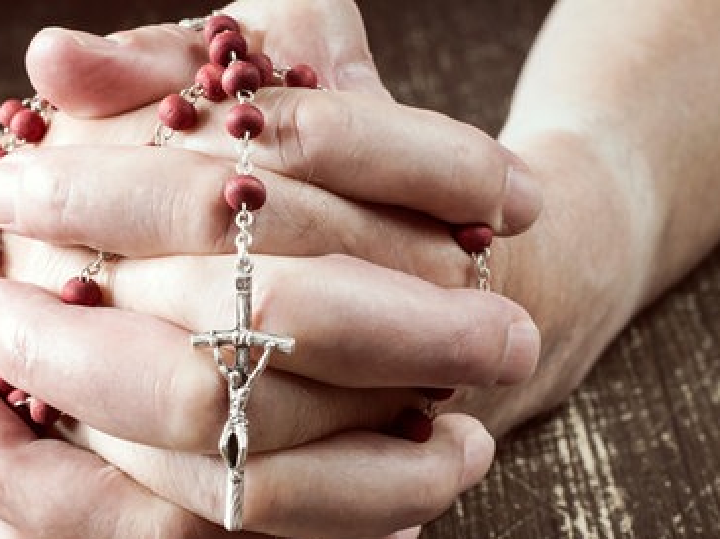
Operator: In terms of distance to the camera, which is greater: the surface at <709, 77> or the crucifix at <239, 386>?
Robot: the surface at <709, 77>
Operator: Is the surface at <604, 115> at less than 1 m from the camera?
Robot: yep
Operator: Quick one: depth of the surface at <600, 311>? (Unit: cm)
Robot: 43.7 cm
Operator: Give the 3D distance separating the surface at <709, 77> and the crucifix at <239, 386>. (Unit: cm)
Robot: 20.4 cm
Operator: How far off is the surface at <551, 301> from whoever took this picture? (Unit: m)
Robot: 0.420 m
